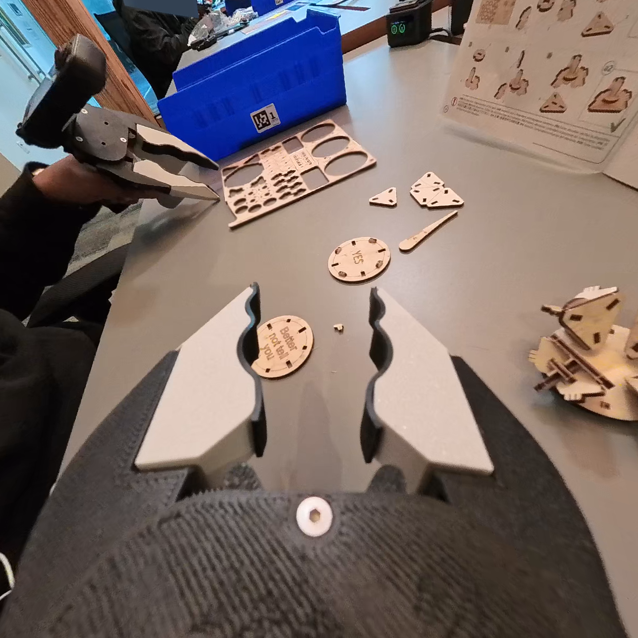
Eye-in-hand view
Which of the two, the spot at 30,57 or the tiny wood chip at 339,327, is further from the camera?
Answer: spot at 30,57
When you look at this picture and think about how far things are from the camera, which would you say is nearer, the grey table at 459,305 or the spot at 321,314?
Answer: grey table at 459,305
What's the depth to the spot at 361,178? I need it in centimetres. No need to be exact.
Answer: 33
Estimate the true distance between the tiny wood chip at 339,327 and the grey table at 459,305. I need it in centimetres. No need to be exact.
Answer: 8
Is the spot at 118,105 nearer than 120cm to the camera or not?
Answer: No
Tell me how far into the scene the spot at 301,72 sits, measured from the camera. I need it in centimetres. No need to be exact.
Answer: 42
